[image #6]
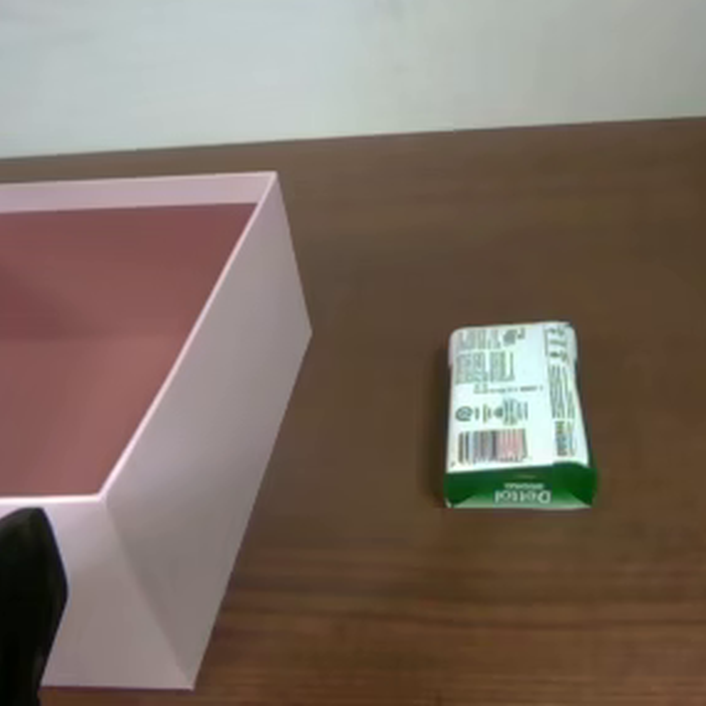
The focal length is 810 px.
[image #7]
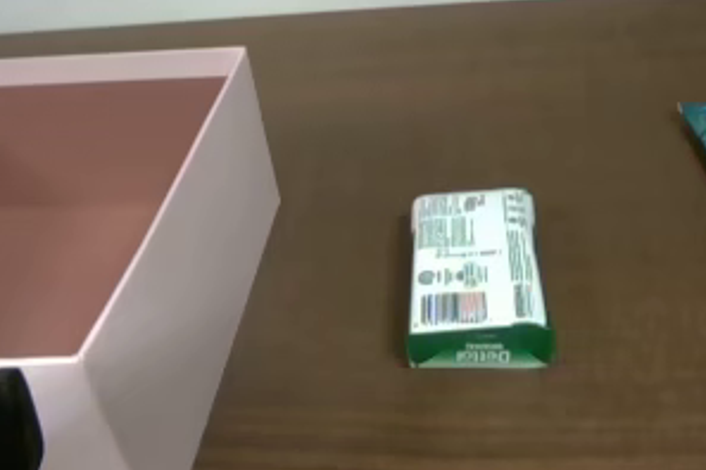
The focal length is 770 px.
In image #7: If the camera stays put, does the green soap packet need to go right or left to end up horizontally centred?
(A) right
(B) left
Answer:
B
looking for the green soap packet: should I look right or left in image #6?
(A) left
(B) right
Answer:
B
